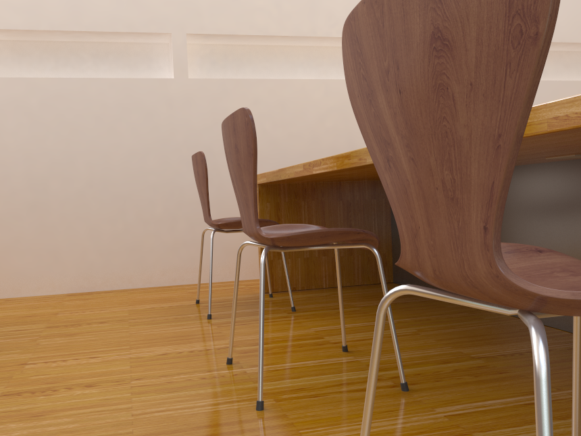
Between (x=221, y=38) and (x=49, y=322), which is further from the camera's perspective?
(x=221, y=38)

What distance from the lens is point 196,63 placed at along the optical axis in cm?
374

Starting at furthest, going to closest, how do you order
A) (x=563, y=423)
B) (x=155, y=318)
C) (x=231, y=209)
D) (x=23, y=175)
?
(x=231, y=209) > (x=23, y=175) > (x=155, y=318) > (x=563, y=423)

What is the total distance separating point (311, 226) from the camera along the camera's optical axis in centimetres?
177

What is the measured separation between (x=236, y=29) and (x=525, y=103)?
10.9ft

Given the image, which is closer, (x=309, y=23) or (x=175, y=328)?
(x=175, y=328)

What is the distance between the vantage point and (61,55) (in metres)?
3.52

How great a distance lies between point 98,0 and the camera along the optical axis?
3.36 metres

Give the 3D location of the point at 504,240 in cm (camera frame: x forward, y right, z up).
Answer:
(228, 81, -9)

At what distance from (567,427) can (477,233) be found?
851mm

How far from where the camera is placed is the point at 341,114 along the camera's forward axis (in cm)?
377

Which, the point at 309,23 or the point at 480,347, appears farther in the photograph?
the point at 309,23

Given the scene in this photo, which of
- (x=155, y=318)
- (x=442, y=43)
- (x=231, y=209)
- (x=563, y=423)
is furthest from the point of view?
(x=231, y=209)

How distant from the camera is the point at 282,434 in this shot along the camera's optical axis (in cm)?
120

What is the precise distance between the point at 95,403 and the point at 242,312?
1154mm

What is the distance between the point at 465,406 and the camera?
1324 millimetres

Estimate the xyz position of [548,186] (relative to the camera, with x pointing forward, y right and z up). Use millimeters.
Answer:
(2039, 865, 106)

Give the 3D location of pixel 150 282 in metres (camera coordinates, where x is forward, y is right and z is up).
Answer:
(3.47, -0.82, -0.37)

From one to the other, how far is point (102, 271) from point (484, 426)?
2.64 meters

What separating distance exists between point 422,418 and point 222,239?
2.43 m

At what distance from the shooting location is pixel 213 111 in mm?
3550

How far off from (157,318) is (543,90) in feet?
10.2

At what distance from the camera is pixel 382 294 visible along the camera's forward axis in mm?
2883
